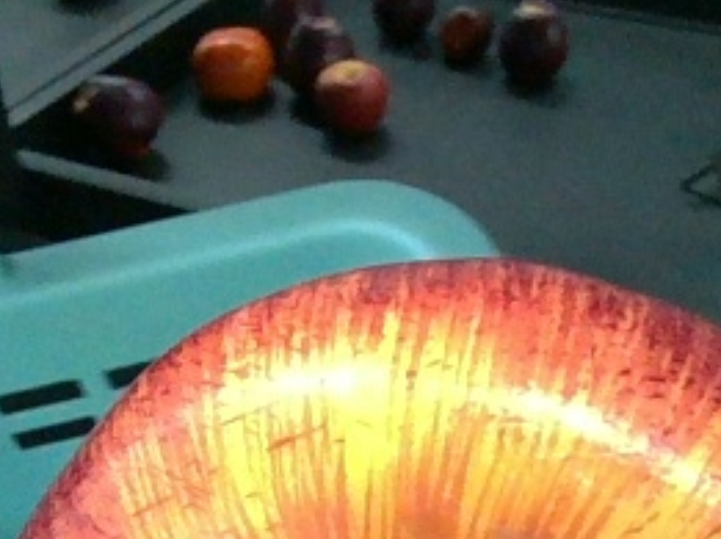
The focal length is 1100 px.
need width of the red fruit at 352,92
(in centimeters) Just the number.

7.5

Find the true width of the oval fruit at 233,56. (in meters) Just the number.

0.088

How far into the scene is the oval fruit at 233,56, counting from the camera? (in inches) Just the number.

45.3

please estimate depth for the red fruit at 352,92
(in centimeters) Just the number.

108.8

